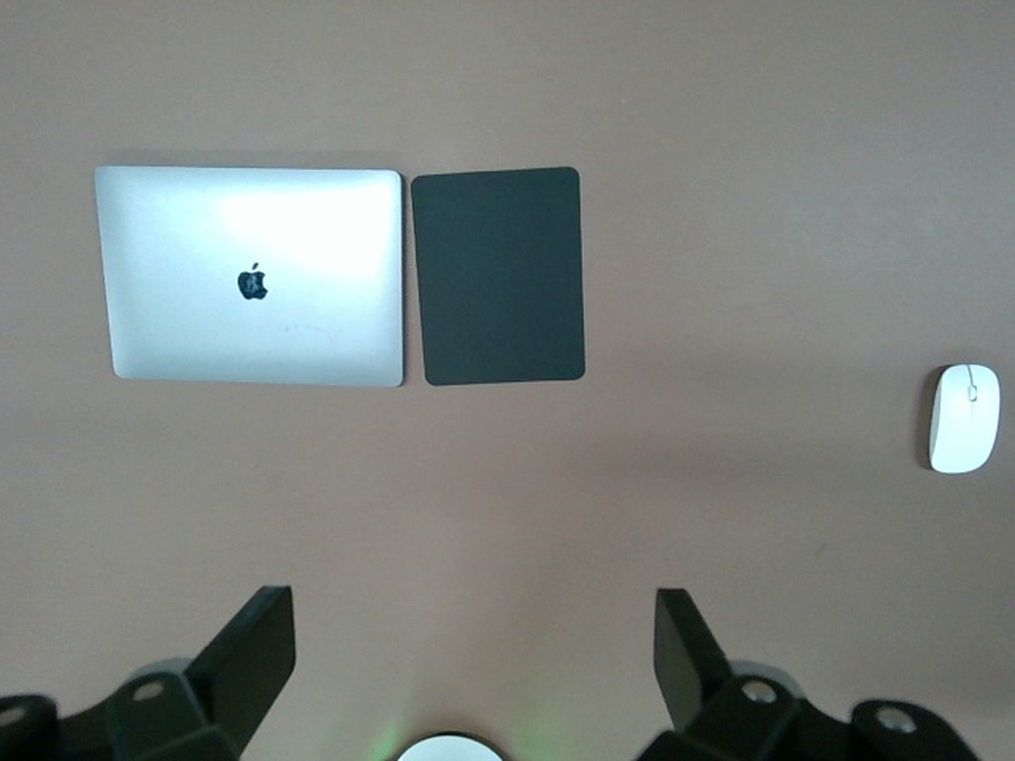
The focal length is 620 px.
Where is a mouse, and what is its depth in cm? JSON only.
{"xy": [968, 400], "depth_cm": 60.1}
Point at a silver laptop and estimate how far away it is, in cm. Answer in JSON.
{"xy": [259, 276], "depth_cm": 61.0}
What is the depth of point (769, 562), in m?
0.658
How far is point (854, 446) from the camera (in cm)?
63.5
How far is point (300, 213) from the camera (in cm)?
59.8
